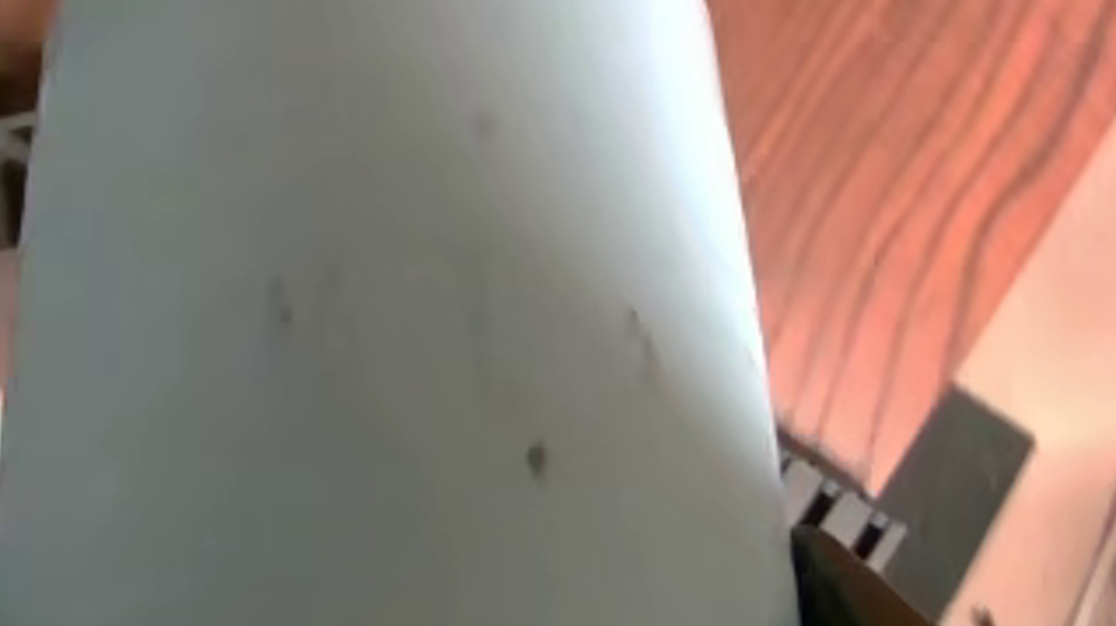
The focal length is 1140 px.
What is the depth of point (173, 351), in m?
0.079
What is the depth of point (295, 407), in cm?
7.5
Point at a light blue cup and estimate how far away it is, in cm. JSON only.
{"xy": [397, 295], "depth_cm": 7.8}
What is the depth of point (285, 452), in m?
0.074
